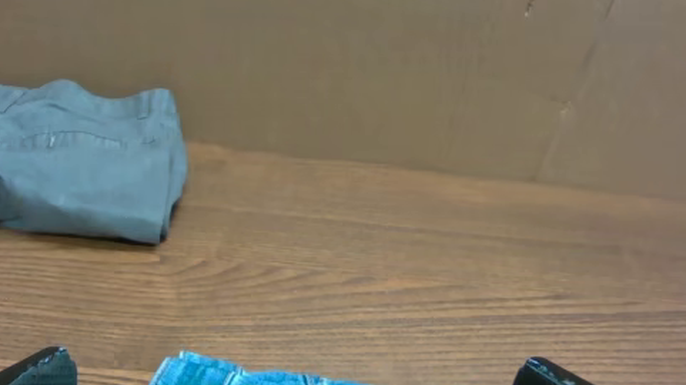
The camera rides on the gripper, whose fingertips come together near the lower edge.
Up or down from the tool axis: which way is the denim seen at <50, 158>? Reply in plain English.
It's down in the gripper's frame.
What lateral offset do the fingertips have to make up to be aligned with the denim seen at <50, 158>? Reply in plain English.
Looks like 229 mm to the left.
